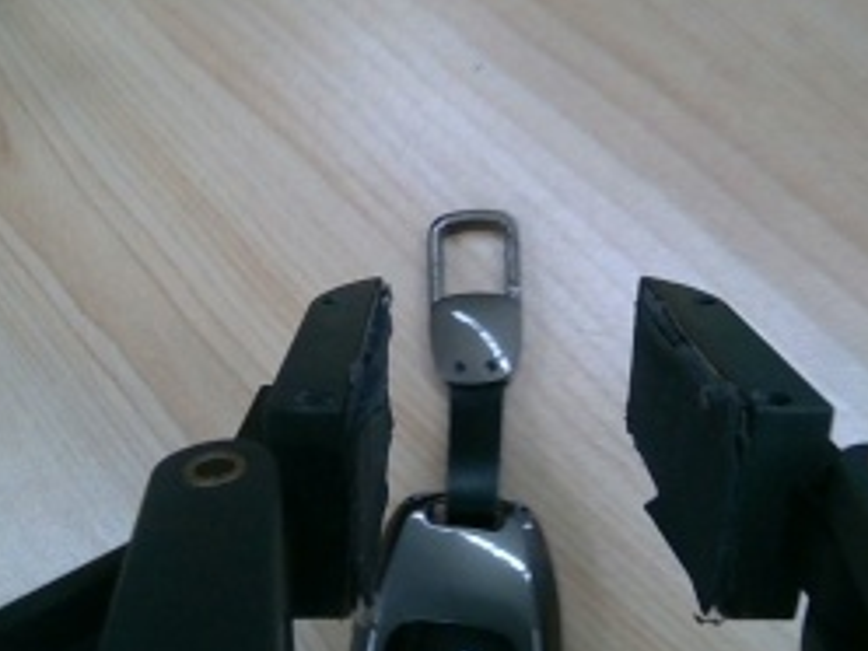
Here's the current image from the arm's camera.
Report the depth value at the metal clip at (477,316). (in centimeters) A rough figure will do. Approximately 17 centimeters.
Jaw opening for the metal clip at (477,316)? (in centimeters) A rough figure will do. About 2 centimeters across.
